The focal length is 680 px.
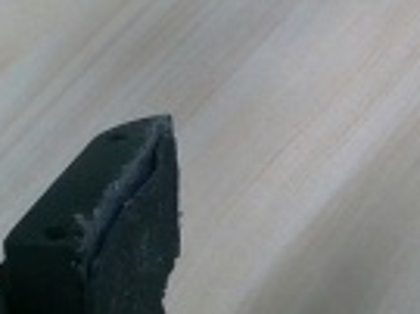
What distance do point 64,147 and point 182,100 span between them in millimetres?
33

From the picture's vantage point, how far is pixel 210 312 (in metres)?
0.164

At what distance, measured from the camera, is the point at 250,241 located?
171 millimetres

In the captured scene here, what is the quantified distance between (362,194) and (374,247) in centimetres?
1.5

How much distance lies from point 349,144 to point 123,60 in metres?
0.067

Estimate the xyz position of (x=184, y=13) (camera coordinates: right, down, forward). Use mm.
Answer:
(-7, -42, 200)

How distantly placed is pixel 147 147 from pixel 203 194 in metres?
0.086

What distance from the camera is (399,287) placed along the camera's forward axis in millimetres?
166

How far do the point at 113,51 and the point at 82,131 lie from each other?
0.086ft

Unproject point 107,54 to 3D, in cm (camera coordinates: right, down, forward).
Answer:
(-2.8, -2.9, 19.4)

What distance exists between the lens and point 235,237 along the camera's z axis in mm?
172

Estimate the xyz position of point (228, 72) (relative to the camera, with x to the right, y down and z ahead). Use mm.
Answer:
(6, -24, 192)

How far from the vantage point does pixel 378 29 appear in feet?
0.653

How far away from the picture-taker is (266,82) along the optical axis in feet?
0.625

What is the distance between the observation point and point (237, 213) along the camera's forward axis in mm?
174

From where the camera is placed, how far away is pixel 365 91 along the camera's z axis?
0.190m

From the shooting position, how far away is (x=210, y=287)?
166mm

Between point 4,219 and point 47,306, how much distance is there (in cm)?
10.5
